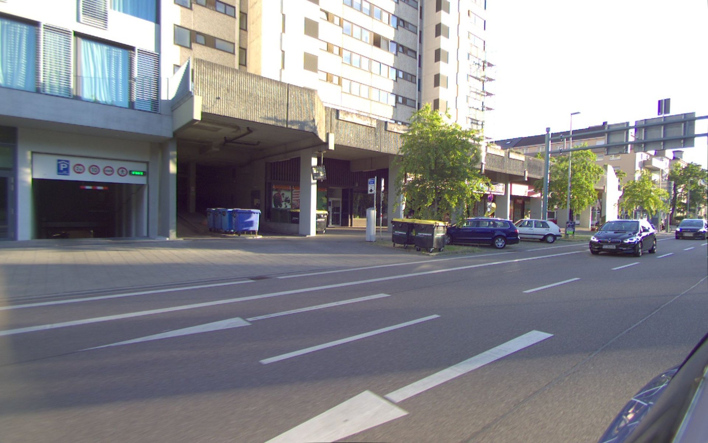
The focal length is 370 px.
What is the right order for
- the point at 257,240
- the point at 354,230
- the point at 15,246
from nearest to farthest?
the point at 15,246 → the point at 257,240 → the point at 354,230

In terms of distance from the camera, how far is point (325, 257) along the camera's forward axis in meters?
13.0

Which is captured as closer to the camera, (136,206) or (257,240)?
(257,240)

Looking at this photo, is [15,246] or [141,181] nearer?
[15,246]

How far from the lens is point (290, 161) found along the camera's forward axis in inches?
1011

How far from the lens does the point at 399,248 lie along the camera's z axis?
16151 millimetres

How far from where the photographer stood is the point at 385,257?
45.0ft

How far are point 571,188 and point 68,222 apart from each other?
38239 millimetres

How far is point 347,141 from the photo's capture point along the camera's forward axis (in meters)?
19.8

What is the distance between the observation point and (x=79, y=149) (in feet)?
49.7

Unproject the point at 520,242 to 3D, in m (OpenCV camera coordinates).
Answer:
(10.04, 1.42, 21.40)

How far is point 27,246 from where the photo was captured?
1234cm

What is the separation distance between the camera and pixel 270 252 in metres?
13.5

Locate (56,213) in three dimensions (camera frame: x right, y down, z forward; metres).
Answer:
(-23.24, -0.26, 29.11)

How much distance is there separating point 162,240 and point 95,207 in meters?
20.5

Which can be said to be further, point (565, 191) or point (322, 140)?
point (565, 191)

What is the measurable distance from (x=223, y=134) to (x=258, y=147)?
4.30m

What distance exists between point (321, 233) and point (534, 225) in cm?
1353

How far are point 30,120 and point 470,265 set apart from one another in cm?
1579

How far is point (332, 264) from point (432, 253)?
5099 mm

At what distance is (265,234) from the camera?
2054 cm

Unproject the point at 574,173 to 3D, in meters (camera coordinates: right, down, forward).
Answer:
(16.64, -3.09, 27.05)

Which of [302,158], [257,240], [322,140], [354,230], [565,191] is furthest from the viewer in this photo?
[565,191]
